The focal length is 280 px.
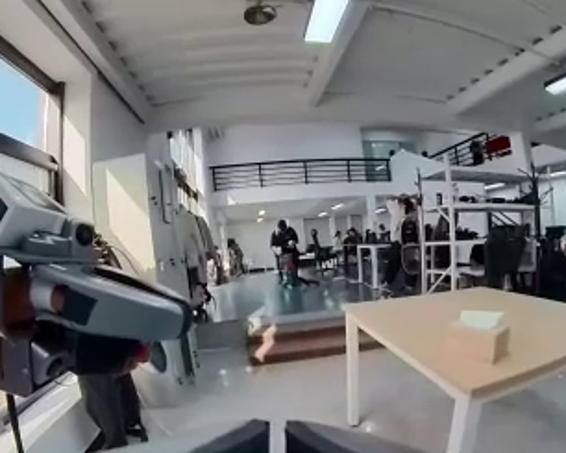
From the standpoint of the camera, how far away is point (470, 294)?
4.846ft

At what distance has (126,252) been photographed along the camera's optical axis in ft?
5.737

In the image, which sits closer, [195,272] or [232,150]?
[195,272]

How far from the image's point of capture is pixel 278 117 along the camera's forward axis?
3.216 meters

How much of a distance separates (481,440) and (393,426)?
535 millimetres

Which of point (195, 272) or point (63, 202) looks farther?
point (195, 272)

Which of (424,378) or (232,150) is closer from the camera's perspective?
(424,378)

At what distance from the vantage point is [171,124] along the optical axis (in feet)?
10.075

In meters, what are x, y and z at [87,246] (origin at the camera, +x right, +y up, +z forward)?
(-0.162, -0.012, 0.203)

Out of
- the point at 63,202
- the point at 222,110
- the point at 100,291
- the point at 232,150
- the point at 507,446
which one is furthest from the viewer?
the point at 232,150

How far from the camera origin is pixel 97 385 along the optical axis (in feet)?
3.491

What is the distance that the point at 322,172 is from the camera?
590.2cm

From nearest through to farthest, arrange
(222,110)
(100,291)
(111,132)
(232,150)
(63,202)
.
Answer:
(100,291) → (63,202) → (111,132) → (222,110) → (232,150)

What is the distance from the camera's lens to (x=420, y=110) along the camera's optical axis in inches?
133.53

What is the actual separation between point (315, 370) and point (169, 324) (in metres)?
2.439

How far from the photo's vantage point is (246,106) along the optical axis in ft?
10.158

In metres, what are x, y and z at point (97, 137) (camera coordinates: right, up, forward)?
(-1.386, 0.720, 1.887)

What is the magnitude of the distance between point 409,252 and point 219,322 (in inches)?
102.71

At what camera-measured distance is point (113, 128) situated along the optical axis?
220.8 centimetres

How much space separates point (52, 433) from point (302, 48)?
333.7 centimetres

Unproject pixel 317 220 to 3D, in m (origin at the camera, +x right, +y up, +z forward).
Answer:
(0.738, 0.129, 6.047)

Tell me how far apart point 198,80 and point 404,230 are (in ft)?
10.098

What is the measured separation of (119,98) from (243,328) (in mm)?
2680
